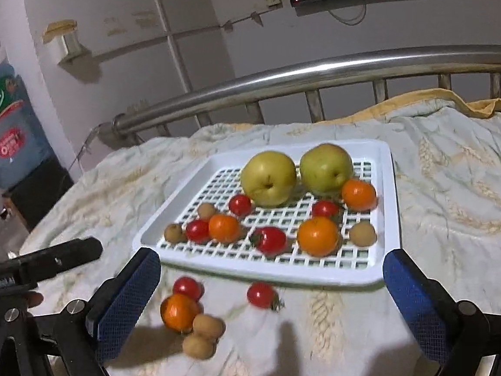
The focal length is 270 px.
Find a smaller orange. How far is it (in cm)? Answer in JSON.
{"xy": [358, 195], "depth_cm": 28.0}
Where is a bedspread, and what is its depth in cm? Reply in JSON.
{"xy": [467, 215], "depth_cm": 23.4}
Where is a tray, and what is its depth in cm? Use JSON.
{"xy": [214, 182], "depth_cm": 45.1}
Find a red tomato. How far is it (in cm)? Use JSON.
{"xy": [185, 285], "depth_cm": 24.9}
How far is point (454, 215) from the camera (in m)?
0.243
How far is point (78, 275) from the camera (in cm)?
31.6
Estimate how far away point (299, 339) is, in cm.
19.1
